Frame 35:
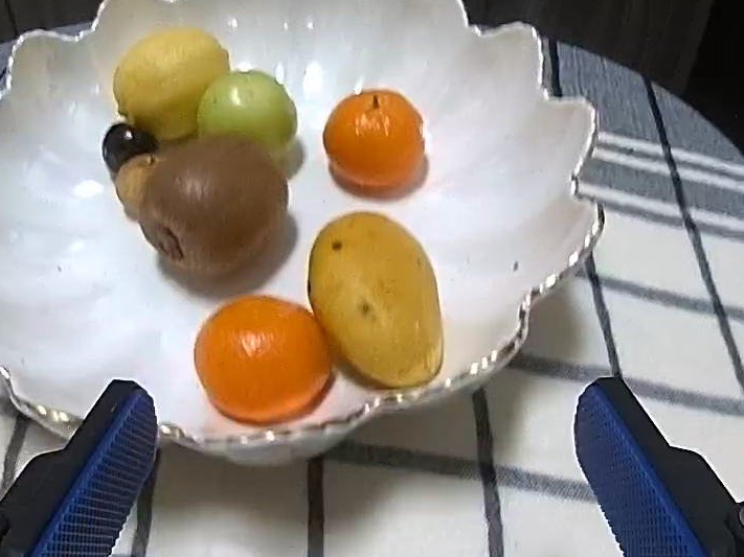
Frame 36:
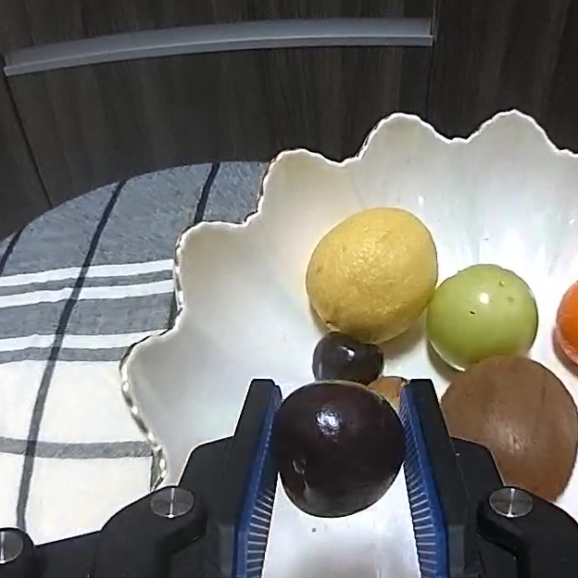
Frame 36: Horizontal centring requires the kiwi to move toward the left.
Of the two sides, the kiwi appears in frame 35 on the left.
